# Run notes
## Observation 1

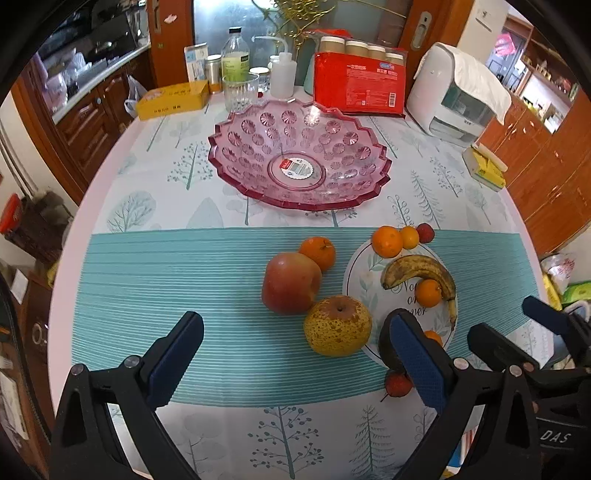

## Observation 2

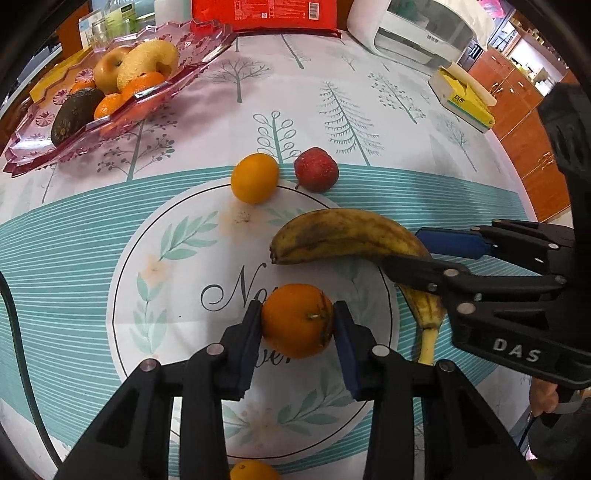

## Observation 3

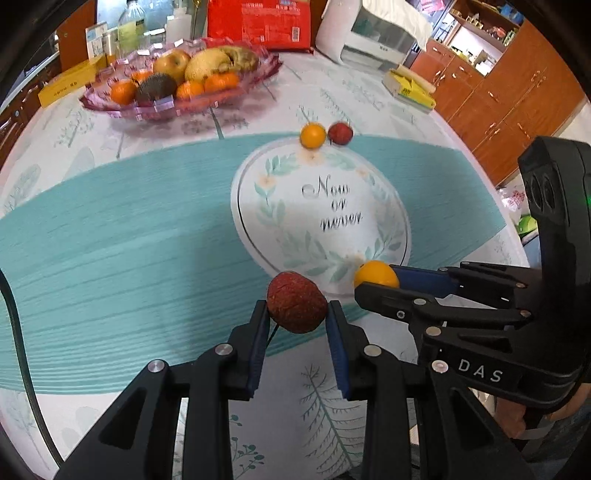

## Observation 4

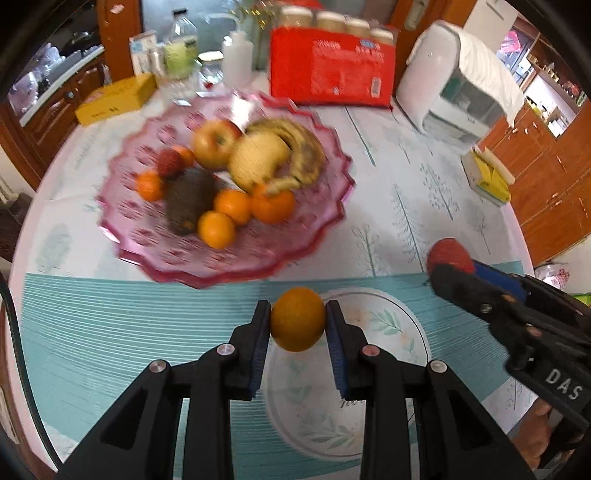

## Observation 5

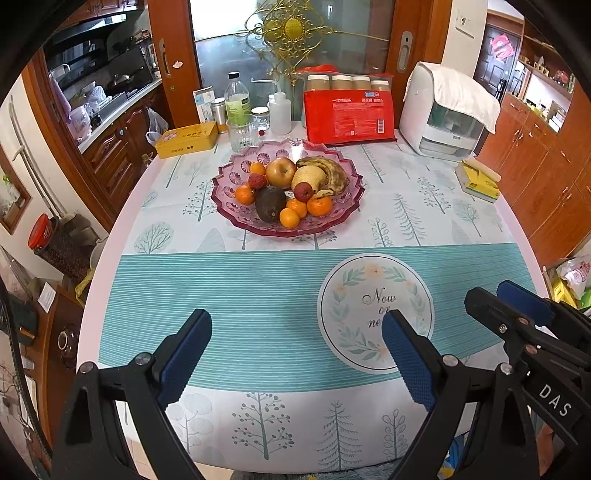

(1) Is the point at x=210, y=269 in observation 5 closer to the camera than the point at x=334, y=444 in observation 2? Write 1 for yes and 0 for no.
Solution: 0
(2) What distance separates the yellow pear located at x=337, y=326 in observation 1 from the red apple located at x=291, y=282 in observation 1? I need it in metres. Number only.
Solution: 0.062
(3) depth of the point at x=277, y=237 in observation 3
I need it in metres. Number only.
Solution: 0.197
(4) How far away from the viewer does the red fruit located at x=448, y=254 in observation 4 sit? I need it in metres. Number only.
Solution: 0.109
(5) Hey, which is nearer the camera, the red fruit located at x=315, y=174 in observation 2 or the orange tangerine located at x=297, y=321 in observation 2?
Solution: orange tangerine
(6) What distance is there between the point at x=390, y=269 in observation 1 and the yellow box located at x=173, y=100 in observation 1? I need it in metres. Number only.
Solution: 0.583
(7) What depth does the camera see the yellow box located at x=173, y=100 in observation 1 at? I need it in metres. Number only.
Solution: 0.404
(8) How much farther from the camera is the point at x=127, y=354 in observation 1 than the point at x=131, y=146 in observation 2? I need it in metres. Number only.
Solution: 0.053
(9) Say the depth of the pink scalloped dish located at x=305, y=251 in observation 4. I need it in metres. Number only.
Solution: 0.177
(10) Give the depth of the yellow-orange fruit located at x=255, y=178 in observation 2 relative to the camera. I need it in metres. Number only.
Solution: 0.135
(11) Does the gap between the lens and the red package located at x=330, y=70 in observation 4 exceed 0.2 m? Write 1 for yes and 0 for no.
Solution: 1
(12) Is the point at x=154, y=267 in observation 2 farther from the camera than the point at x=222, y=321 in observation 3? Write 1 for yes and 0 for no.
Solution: 0
